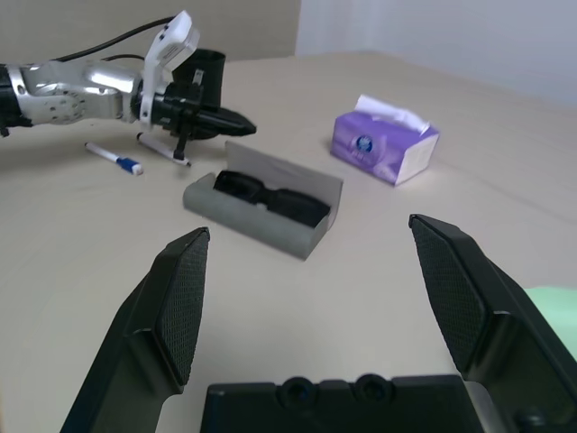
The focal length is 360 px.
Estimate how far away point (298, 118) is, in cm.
65.6
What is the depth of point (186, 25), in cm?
34.4
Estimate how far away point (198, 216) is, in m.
0.397
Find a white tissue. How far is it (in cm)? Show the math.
Pixel: (367, 104)
Opposite edges: (357, 101), (428, 127)
Apparent size = sqrt((428 - 357)**2 + (127 - 101)**2) = 76 px
Real size ~ 10.6 cm
Depth = focal length * real size / apparent size = 360 * 10.6 / 76 = 50.2 cm
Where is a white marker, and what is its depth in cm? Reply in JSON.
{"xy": [147, 140], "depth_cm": 51.5}
